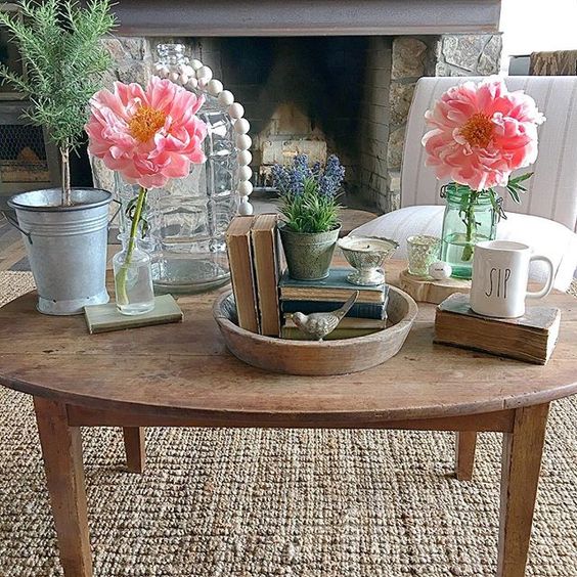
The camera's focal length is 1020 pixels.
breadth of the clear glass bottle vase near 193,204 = 0.7 feet
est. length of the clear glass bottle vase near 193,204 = 1.6 feet
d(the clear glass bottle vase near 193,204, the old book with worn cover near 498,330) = 2.6 feet
